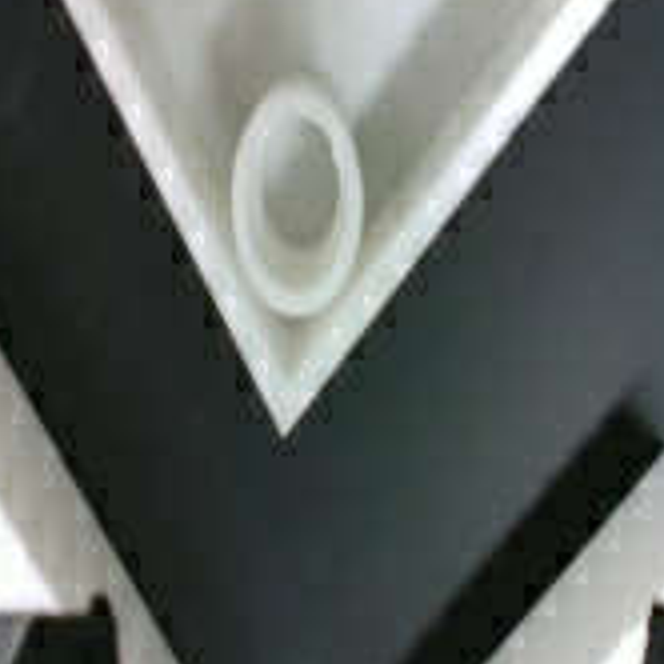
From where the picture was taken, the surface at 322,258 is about 0.168 m away.
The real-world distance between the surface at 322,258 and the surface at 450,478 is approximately 0.065 m.
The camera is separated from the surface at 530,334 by 0.195 m.
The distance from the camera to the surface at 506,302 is 0.193 m.
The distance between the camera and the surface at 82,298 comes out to 0.188 m.
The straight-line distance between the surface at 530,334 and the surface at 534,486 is 0.029 m.
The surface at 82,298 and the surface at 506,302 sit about 0.127 m from each other.
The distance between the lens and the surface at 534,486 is 0.203 m.
